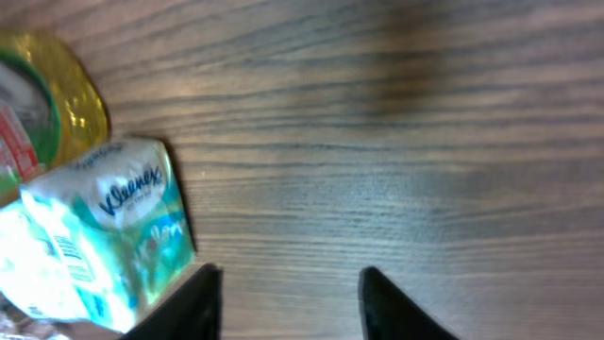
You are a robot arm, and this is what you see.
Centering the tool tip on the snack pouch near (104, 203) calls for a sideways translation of 0.072 m to the left.
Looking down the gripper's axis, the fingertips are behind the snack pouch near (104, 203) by 0.024 m.
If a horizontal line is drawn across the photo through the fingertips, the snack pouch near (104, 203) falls above it.
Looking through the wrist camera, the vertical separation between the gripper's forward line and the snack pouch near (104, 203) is 0.013 m up.
